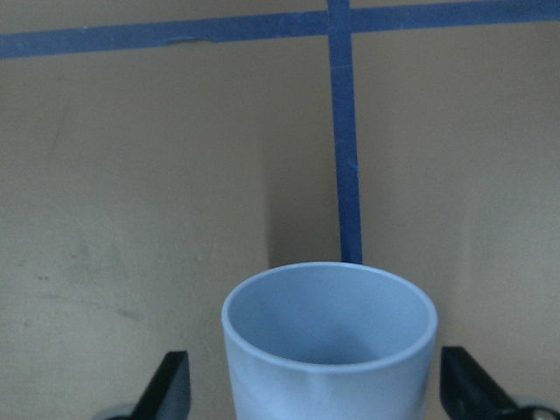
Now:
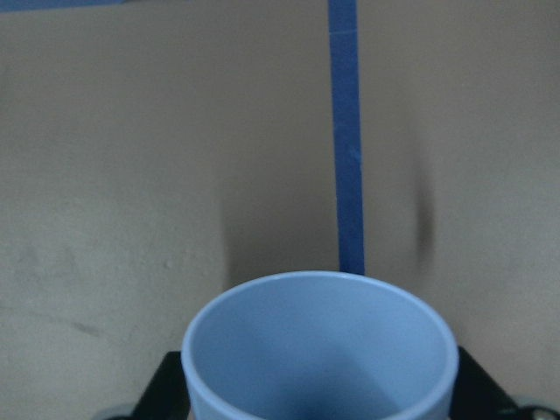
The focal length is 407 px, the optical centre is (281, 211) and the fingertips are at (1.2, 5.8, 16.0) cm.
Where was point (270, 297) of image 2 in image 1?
[285, 282]
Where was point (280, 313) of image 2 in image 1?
[295, 296]
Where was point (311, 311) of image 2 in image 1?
[319, 295]
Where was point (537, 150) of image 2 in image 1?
[502, 160]
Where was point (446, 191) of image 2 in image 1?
[427, 193]
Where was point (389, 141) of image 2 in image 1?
[380, 153]
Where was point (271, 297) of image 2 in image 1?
[285, 283]
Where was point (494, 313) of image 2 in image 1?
[472, 295]
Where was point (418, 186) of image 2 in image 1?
[404, 190]
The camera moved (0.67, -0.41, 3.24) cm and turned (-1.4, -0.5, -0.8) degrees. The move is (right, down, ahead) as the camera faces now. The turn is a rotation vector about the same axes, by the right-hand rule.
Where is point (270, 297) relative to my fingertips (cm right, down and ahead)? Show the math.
Match in image 1: (285, 282)
Lens distortion: small
Corrected for the turn = (285, 282) rotated by (1.4, 0.5, 0.8) degrees = (288, 272)
Disparity in y = 272 - 297 = -25 px
Pixels from centre = 272 - 211 = 61 px
Depth = (focal length * move down - pixels from centre * move ahead) / disparity = (407 * (-0.41) - 61 * 3.24) / (-25) = (-166.87 - 197.64) / (-25) = -364.51 / (-25) = 14.6 cm
Right of the camera = (x - centre x) * depth / focal length = (270 - 281) * 14.6 / 407 = -0.4 cm
Down from the camera = (y - centre y) * depth / focal length = (297 - 211) * 14.6 / 407 = 3.1 cm
From the fingertips = (right, down, depth) - fingertips = (-0.4, 3.1, 14.6) - (1.2, 5.8, 16.0) = (-1.6, -2.7, -1.4) cm
Between the fingers? no
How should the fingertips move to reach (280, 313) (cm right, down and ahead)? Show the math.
Match in image 1: (295, 296)
Lens distortion: small
Corrected for the turn = (295, 296) rotated by (1.4, 0.5, 0.8) degrees = (297, 286)
Disparity in y = 286 - 313 = -27 px
Pixels from centre = 286 - 211 = 75 px
Depth = (focal length * move down - pixels from centre * move ahead) / disparity = (407 * (-0.41) - 75 * 3.24) / (-27) = (-166.87 - 243) / (-27) = -409.87 / (-27) = 15.2 cm
Right of the camera = (x - centre x) * depth / focal length = (280 - 281) * 15.2 / 407 = 0.0 cm
Down from the camera = (y - centre y) * depth / focal length = (313 - 211) * 15.2 / 407 = 3.8 cm
From the fingertips = (right, down, depth) - fingertips = (0.0, 3.8, 15.2) - (1.2, 5.8, 16.0) = (-1.2, -2.0, -0.8) cm
Between the fingers? no
